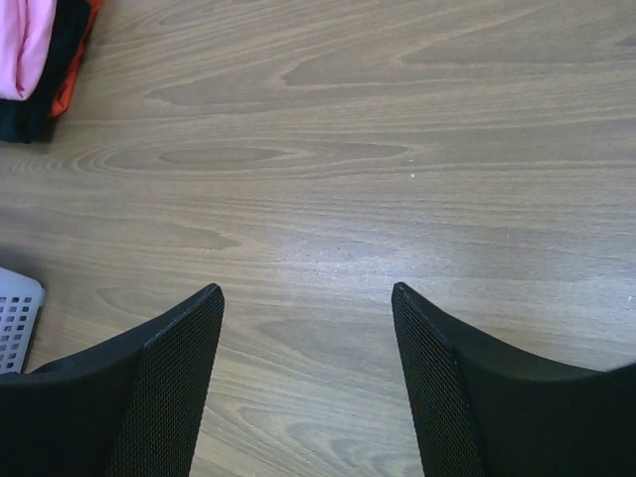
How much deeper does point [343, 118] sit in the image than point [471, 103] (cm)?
Point [343, 118] is 5 cm farther back.
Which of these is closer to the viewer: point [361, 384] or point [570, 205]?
It looks like point [570, 205] is nearer.
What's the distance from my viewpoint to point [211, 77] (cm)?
39 cm or so.
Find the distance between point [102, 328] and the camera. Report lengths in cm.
About 39 cm from the camera.
